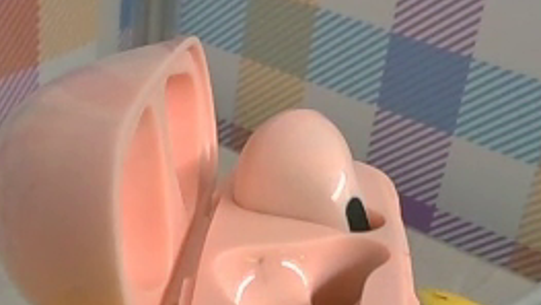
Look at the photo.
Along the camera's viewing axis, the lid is 6.2cm out.
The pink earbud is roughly 1.2cm across.
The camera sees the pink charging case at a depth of 6.8cm.
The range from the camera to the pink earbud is 8.3cm.
